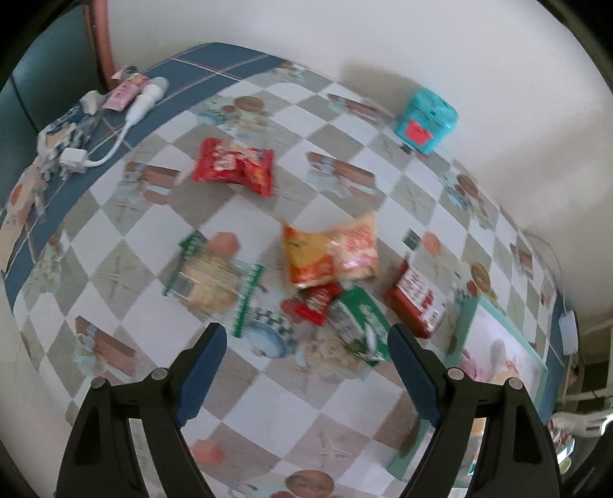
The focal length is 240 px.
> Is the red packet at (233, 166) more distant from the camera than 47 centimetres? Yes or no?
no
> In this picture, how far from the camera is the checked tablecloth at (127, 245)?
19.5 centimetres
> Verify: the small red wrapper at (317, 300) has smaller depth from the camera than the green pack at (359, 326). Yes or no?
no
> The checked tablecloth at (127, 245) and the green pack at (359, 326): distance?
24.0 centimetres
> What's the distance from my viewpoint to the spot at pixel (258, 113)?
28.7 centimetres
> How far would I have to move to get from the teal box at (427, 121) to the green-trimmed cracker pack at (209, 277) in a straight line?
35.5 centimetres
> Which of these two is further from the camera: the teal box at (427, 121), the spot at pixel (343, 298)?
the teal box at (427, 121)
